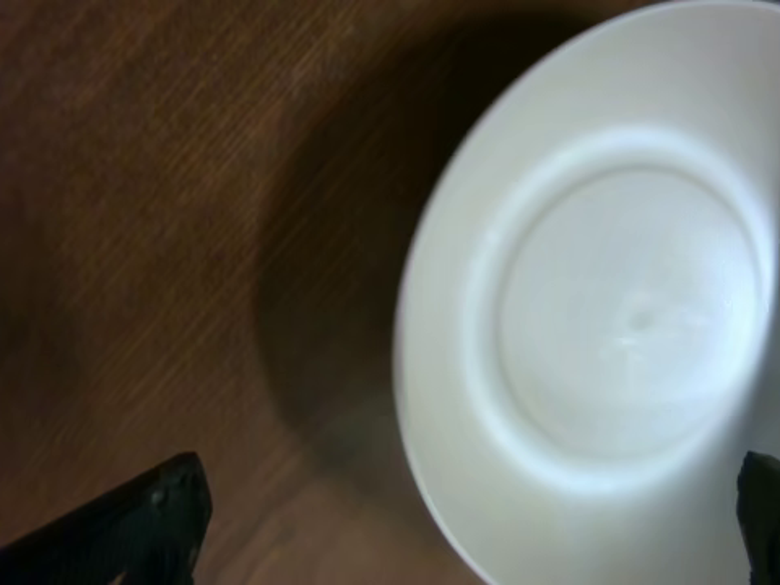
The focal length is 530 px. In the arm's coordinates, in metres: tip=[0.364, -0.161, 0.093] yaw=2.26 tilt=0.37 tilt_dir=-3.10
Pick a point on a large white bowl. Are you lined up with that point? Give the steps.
Large white bowl: at (688, 283)
Spot straight below the gripper: (407, 370)
Gap right in the image ≈ 0.116 m
Gap up in the image ≈ 0.023 m
Image right, in the arm's axes = (cos(yaw), sin(yaw)) = (cos(2.26), sin(2.26)) = (-0.636, 0.772)
Image up, in the arm's axes = (-sin(yaw), cos(yaw)) = (-0.772, -0.636)
Move = gap right × image right + gap up × image up = 0.116 × (-0.636, 0.772) + 0.023 × (-0.772, -0.636) = (-0.092, 0.075) m
Goal = tip + move = (0.364, -0.161) + (-0.092, 0.075) = (0.272, -0.086) m
Distance to move = √((-0.092)² + 0.075²) = 0.119 m
Lined up (within 0.02 m)? 0.119 ≥ 0.02, so no
